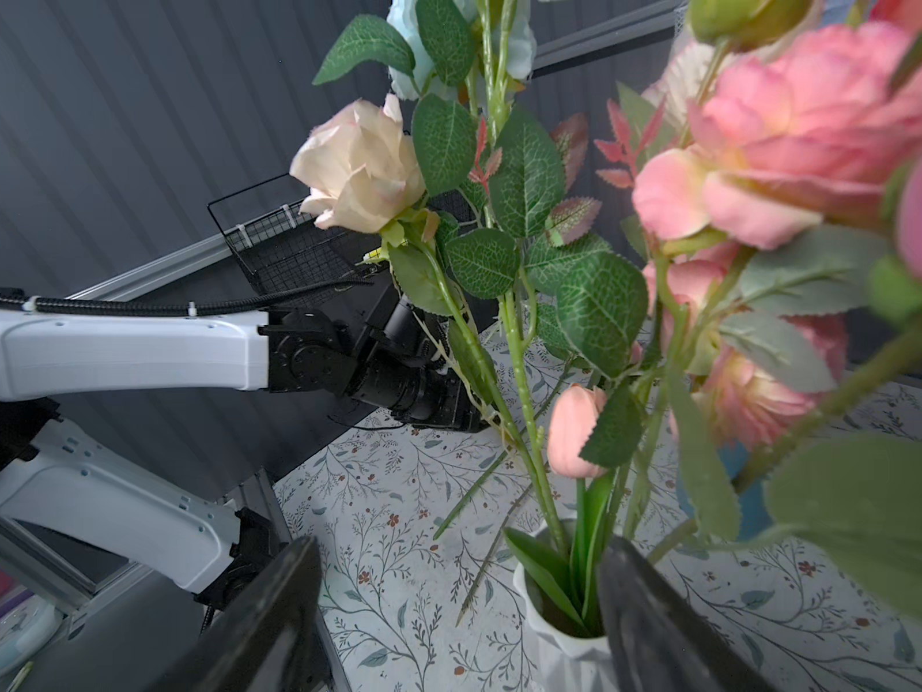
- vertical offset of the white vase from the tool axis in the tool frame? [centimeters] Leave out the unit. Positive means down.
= 13.4
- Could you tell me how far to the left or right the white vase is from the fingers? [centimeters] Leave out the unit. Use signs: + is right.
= 5.8
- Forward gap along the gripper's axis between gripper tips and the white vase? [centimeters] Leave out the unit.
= 4.2
